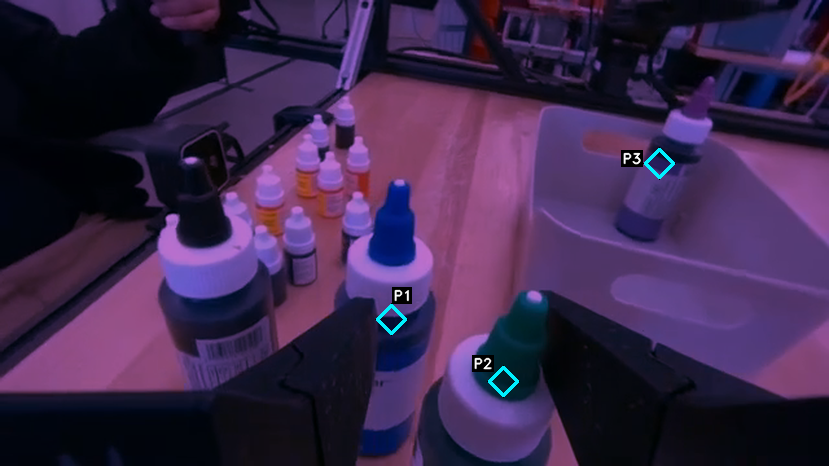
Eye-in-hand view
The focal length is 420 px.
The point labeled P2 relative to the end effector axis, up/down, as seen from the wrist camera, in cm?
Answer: 0.5cm down.
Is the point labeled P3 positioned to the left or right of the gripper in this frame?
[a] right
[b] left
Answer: a
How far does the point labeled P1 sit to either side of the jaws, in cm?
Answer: 1.8cm to the left.
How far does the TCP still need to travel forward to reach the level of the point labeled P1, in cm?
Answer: 1.8cm.
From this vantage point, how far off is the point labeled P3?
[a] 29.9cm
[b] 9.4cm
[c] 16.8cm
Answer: a
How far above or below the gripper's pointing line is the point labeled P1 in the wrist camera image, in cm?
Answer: 1.5cm down.
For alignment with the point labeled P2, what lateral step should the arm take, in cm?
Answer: 0.8cm to the right.
